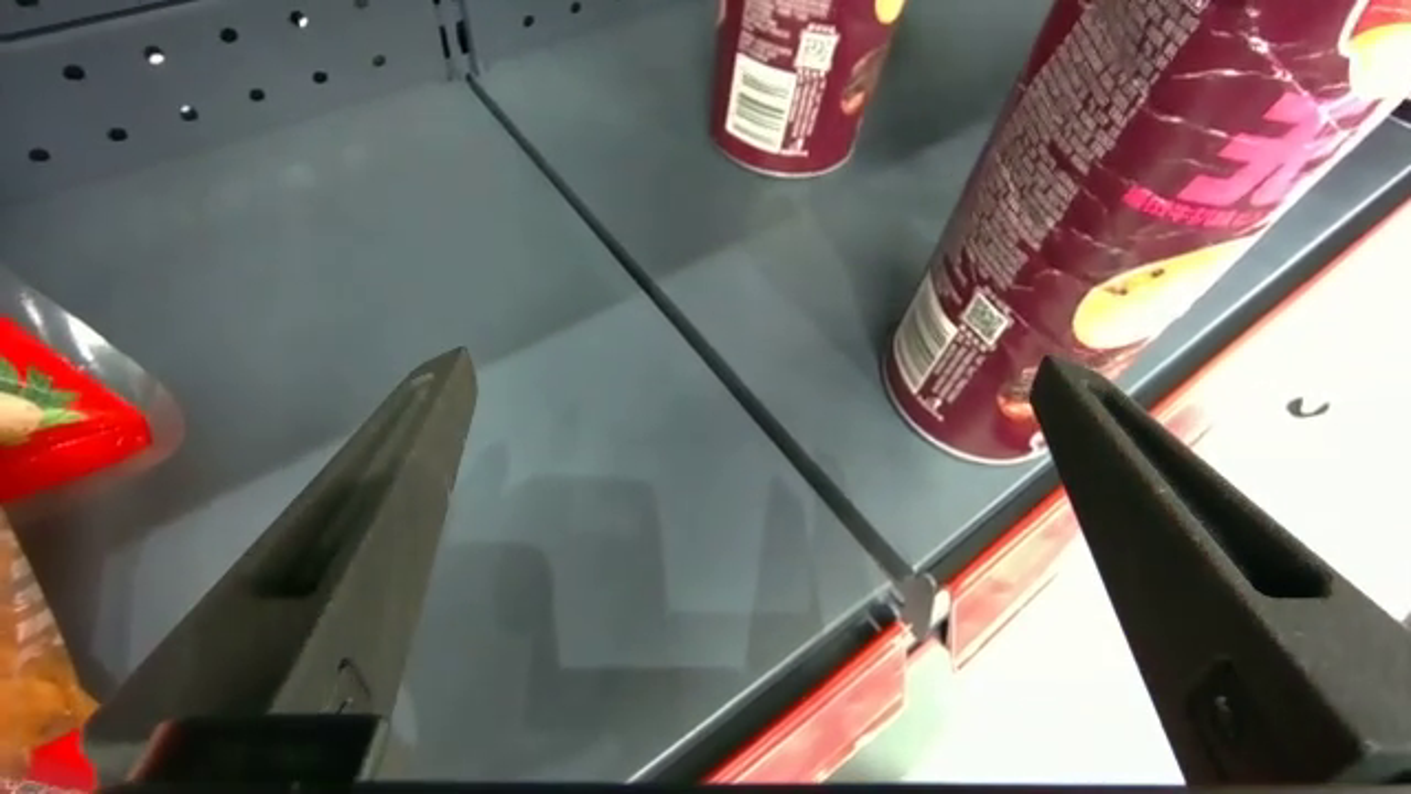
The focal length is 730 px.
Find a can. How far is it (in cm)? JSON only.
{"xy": [1193, 102], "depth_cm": 13.4}
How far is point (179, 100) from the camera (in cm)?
29.4
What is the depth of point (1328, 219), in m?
0.348
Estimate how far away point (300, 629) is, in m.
0.070
